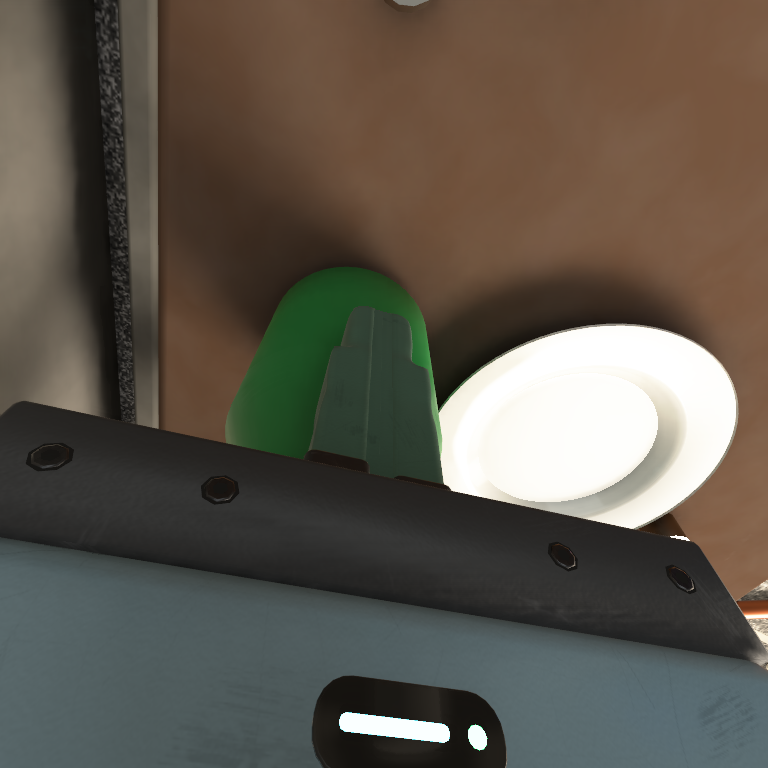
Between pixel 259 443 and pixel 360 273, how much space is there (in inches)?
4.46

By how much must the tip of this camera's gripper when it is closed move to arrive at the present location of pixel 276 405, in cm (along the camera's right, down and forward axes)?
(-3.4, 2.4, 0.0)

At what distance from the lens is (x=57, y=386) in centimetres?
94.4

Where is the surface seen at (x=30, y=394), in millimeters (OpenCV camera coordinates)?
(-691, 21, 859)

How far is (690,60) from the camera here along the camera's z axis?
0.184 meters

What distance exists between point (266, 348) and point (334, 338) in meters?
0.033

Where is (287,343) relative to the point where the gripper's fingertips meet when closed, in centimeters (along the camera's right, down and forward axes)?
(-3.5, 0.1, 2.1)

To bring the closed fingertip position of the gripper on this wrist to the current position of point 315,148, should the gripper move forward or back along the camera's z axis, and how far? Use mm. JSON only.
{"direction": "forward", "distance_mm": 52}

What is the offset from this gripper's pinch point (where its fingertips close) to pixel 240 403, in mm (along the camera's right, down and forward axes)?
(-50, 24, 12)

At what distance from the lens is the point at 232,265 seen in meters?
0.236

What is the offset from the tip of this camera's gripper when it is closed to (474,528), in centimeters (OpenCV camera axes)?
(1.7, 3.8, -8.7)

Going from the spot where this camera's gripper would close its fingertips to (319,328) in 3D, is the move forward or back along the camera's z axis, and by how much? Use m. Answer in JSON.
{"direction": "forward", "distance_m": 0.024}

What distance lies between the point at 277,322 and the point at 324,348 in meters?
0.050

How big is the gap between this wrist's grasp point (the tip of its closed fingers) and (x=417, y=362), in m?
0.038

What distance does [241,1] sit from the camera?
0.571ft

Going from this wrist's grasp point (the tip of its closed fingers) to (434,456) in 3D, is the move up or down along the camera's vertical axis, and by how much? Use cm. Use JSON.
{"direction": "down", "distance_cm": 3.2}

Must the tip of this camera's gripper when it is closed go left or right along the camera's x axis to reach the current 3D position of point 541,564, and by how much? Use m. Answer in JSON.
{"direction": "right", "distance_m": 0.026}

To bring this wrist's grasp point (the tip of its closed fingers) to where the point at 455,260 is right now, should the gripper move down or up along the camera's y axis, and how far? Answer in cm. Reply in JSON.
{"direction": "up", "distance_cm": 4.9}

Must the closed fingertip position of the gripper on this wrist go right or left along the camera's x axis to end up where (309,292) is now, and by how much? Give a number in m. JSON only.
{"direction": "left", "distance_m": 0.033}

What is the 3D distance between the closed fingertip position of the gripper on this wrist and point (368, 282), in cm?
7.5
